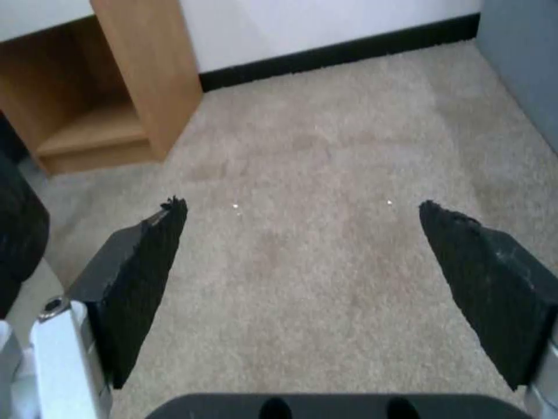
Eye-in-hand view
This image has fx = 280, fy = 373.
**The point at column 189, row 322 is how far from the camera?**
Its depth is about 42 cm.

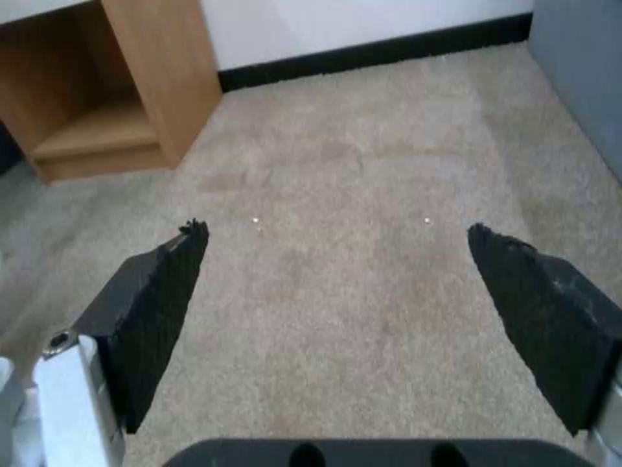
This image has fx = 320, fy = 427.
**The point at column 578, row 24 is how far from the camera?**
Its depth is about 54 cm.

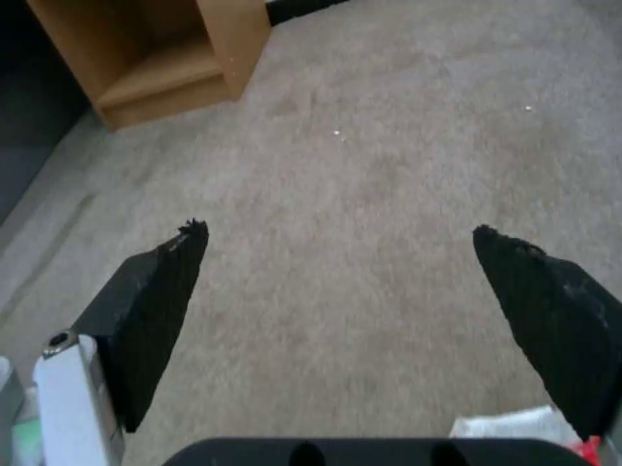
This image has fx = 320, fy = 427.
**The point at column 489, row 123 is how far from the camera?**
Its depth is about 46 cm.

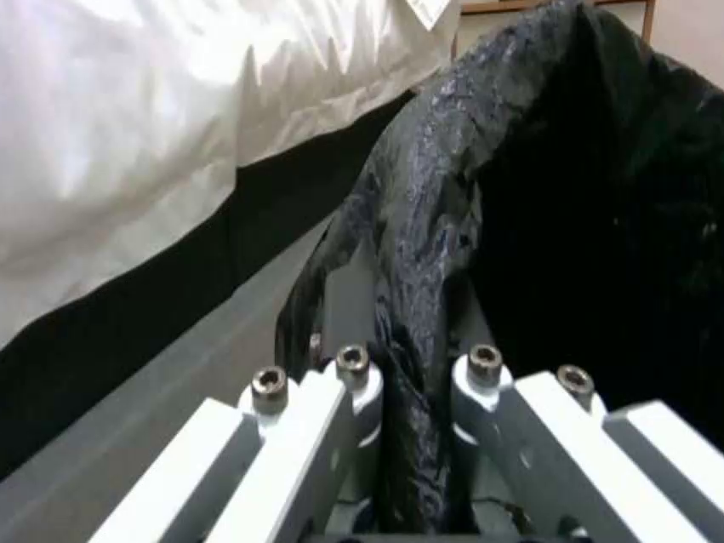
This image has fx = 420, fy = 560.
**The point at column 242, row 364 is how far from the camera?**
Its depth is about 49 cm.

